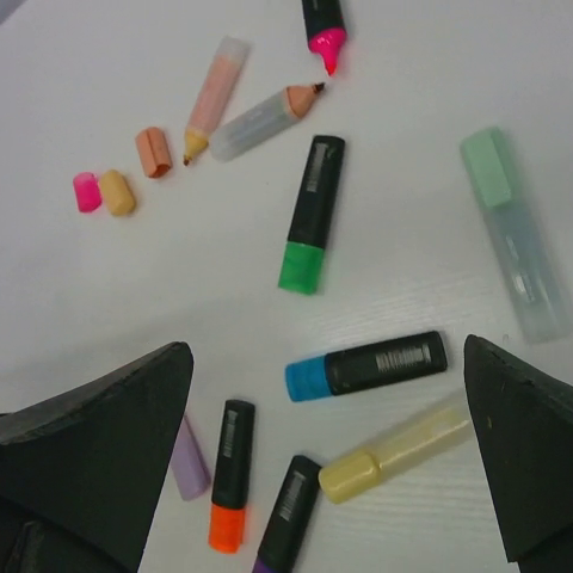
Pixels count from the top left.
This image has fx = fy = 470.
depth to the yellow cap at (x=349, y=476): 28.0 cm
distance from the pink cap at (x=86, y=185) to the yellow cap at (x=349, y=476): 35.9 cm
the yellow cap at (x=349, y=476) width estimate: 2.3 cm
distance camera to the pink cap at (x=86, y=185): 43.9 cm
